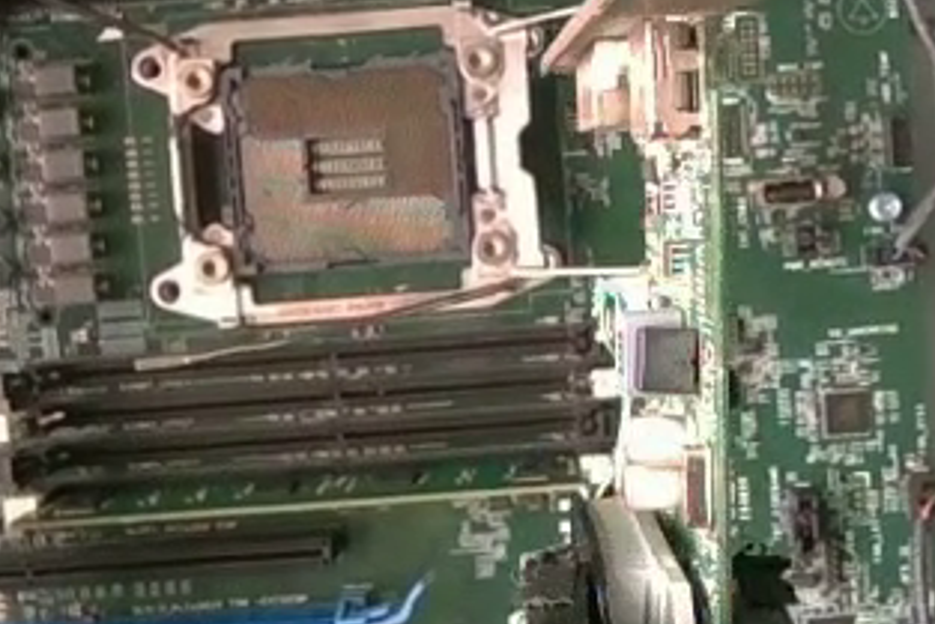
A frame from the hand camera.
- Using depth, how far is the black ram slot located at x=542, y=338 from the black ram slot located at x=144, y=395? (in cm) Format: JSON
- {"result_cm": 10.0}
